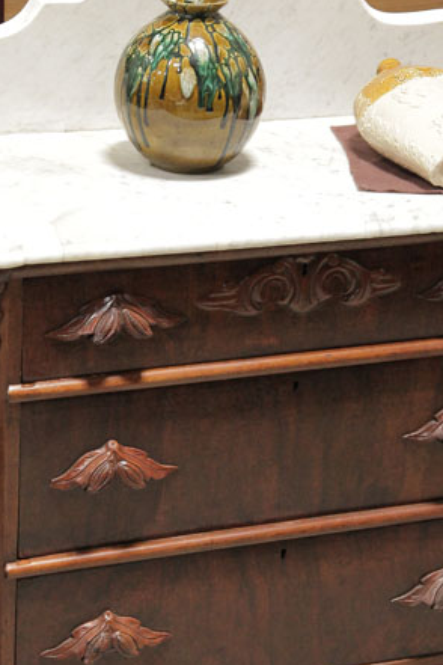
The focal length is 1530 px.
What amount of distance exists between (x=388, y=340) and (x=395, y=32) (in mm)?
511

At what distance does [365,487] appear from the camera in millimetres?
1959

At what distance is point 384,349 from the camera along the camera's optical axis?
6.17 feet

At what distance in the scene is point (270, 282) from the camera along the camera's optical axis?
1.80 meters

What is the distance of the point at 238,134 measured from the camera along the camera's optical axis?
1.88m

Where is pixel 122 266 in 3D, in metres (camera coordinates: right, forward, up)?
(-0.11, 1.71, 0.07)

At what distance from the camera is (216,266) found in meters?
1.77

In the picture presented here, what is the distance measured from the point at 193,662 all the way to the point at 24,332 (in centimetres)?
53

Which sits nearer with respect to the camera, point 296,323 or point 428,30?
point 296,323

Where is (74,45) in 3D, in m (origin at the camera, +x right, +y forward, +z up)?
(-0.19, 2.02, 0.38)

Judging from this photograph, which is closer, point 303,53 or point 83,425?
point 83,425

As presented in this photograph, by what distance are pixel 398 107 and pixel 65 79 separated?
45 cm

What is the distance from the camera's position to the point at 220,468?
1878 millimetres

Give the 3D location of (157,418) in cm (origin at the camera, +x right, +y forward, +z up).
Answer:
(-8, 183, -10)

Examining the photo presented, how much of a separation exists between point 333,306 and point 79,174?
362mm

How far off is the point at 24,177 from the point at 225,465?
43 centimetres

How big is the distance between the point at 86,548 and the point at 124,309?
0.31 metres

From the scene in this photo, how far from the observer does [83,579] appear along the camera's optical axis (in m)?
1.87

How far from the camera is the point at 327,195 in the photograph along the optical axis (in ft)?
6.14

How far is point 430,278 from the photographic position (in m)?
1.88
